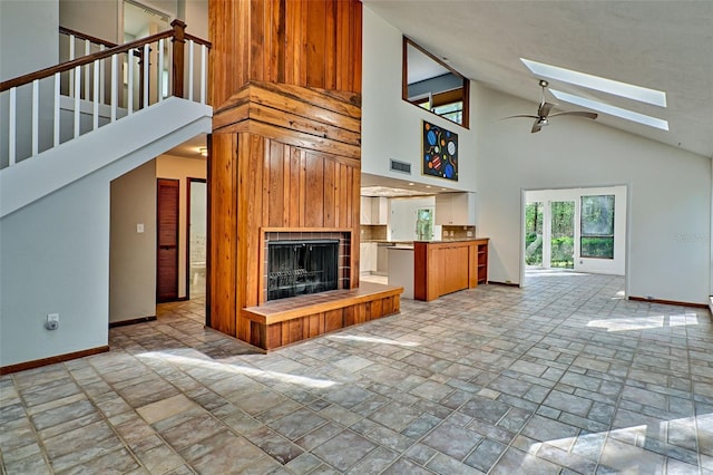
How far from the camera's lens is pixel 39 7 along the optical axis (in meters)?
3.70

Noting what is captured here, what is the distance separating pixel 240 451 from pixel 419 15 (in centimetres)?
534

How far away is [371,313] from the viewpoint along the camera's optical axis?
195 inches

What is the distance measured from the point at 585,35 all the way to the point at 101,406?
4824mm

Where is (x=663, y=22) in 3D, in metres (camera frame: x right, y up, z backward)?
(2.06, 1.44, -2.44)

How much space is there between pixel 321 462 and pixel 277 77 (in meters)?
3.88

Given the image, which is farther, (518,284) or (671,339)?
(518,284)

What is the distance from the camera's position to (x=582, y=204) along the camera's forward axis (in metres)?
10.9

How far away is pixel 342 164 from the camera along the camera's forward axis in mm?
4992

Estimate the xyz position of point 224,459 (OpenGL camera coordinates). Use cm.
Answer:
(-71, -120, -196)

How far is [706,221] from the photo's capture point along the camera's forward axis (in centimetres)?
593

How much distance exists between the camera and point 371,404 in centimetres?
261

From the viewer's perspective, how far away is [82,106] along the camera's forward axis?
12.8 feet

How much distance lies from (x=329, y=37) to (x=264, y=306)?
354 centimetres

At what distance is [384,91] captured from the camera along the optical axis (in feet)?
19.2

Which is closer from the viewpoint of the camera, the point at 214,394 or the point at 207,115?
the point at 214,394

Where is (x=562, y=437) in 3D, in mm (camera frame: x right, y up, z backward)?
(1257, -1222, -2221)

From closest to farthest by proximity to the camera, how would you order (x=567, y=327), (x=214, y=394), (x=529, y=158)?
(x=214, y=394)
(x=567, y=327)
(x=529, y=158)

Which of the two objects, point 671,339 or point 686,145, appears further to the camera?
point 686,145

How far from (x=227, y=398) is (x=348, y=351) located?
136cm

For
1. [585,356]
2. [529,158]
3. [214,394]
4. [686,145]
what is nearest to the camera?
[214,394]

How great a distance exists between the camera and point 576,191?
10.9 m

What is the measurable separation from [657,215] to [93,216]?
8310 mm
